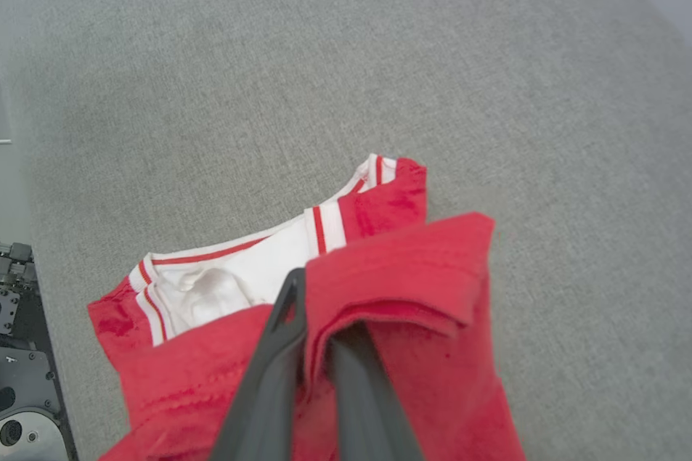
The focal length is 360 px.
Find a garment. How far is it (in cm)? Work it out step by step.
Pixel: (185, 287)
Opposite edges: (95, 330), (425, 182)
Apparent size = √((425 - 95)² + (330 - 182)²) = 362 px
Physical size ≈ 19.1 cm
Depth = focal length · physical size / apparent size = 360 · 19.1 / 362 = 19.0 cm
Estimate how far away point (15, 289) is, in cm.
40.6
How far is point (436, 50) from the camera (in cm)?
23.1
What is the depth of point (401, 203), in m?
0.17
